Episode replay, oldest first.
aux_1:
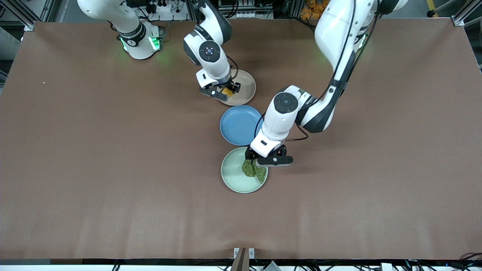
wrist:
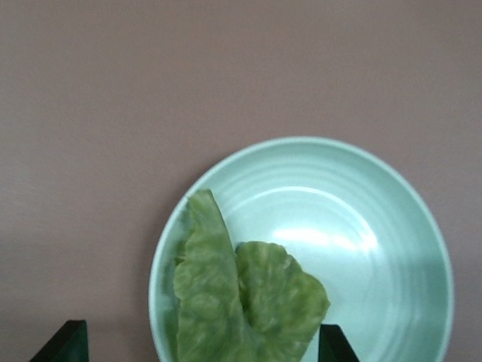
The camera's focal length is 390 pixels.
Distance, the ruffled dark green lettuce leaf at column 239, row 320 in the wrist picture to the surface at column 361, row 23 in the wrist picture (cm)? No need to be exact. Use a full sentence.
distance from the ruffled dark green lettuce leaf at column 239, row 320 in the wrist picture to the surface at column 361, row 23 in the wrist picture is roughly 22 cm
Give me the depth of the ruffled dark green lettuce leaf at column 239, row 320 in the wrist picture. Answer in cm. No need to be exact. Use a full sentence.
The camera's distance to the ruffled dark green lettuce leaf at column 239, row 320 in the wrist picture comes out to 22 cm.
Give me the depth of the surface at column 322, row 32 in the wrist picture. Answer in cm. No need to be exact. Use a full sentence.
The surface at column 322, row 32 in the wrist picture has a depth from the camera of 28 cm.
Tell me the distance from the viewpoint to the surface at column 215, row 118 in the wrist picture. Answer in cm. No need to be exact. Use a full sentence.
Along the camera's viewing axis, the surface at column 215, row 118 in the wrist picture is 26 cm out.
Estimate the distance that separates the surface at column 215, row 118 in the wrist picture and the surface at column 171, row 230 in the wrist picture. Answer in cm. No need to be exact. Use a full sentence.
A straight line from the surface at column 215, row 118 in the wrist picture to the surface at column 171, row 230 in the wrist picture would be 8 cm long.
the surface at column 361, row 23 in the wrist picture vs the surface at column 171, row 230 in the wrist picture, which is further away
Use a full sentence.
Comparing how far the surface at column 361, row 23 in the wrist picture and the surface at column 171, row 230 in the wrist picture are from the camera, the farther is the surface at column 361, row 23 in the wrist picture.
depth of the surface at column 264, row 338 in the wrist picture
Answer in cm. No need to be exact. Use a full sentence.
The camera sees the surface at column 264, row 338 in the wrist picture at a depth of 22 cm.
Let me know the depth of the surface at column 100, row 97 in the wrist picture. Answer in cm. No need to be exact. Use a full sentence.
Looking through the camera, the surface at column 100, row 97 in the wrist picture is about 24 cm away.
